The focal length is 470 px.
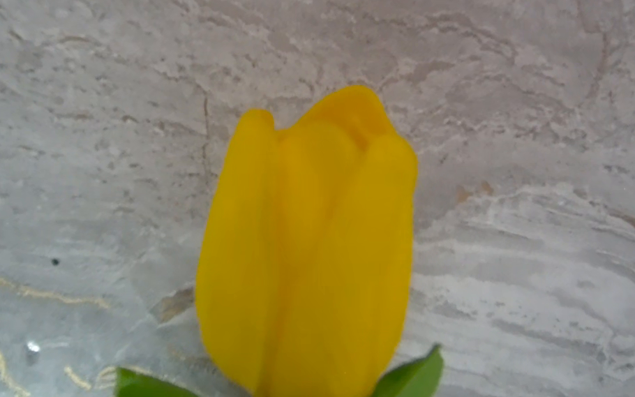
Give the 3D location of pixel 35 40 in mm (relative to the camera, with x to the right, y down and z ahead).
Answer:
(-64, -33, 99)

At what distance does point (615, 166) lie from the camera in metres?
0.14

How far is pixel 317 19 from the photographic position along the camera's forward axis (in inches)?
4.41

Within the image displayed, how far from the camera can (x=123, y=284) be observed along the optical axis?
0.394 ft

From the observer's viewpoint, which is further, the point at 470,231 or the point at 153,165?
the point at 470,231

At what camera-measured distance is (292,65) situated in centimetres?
11.4

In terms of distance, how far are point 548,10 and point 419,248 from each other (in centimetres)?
7.1

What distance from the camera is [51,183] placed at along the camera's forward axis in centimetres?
10.9

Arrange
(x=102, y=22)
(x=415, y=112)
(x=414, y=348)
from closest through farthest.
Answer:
1. (x=102, y=22)
2. (x=415, y=112)
3. (x=414, y=348)

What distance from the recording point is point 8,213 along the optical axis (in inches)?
4.29

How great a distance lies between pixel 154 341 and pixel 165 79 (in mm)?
63

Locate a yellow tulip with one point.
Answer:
(305, 257)

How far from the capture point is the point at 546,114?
0.440 ft

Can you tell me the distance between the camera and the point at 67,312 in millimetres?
119

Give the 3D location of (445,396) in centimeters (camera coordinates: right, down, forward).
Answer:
(3.8, 5.4, 15.3)

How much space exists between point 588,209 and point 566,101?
33 millimetres

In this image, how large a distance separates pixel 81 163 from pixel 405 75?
0.274 feet
